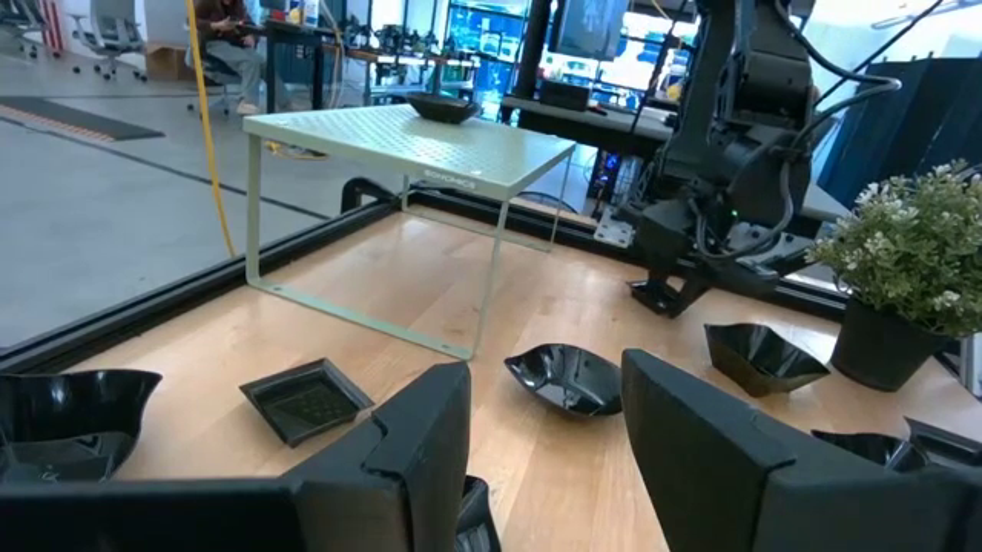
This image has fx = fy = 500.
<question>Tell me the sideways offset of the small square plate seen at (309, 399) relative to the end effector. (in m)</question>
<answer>left by 0.133</answer>
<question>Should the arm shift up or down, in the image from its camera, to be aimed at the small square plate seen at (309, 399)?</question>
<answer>down</answer>
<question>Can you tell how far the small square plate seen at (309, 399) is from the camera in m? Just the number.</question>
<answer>0.326</answer>
